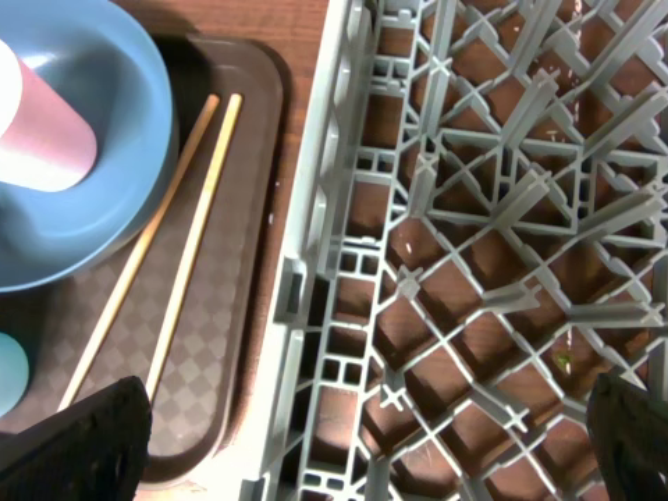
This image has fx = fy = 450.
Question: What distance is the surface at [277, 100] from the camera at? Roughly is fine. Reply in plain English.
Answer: The distance between the lens and the surface at [277, 100] is 32 centimetres.

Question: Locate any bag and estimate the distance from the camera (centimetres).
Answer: I can't tell, because I don't see any bag.

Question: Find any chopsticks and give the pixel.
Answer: [188, 256]

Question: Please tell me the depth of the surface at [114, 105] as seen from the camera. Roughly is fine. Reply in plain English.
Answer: Seen from the camera, the surface at [114, 105] lies at a depth of 34 centimetres.

